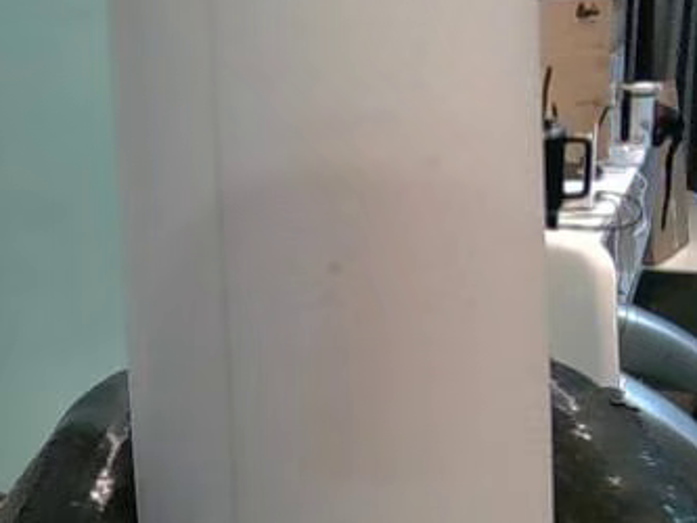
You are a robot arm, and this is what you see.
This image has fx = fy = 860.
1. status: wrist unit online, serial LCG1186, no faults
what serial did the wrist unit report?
Serial LCG1186
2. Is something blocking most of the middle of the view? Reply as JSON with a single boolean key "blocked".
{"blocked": true}
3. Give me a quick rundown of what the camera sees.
A plain pale panel or box-like object fills the middle of the frame, with shiny dark rounded shapes low on either side of it. Left of it is a smooth pale green surface. On the right there's a cluttered white work surface in the background with a dark handled mug, cables and some cardboard-brown items.
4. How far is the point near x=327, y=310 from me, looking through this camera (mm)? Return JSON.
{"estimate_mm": 57}
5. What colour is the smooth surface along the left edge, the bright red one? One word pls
Green
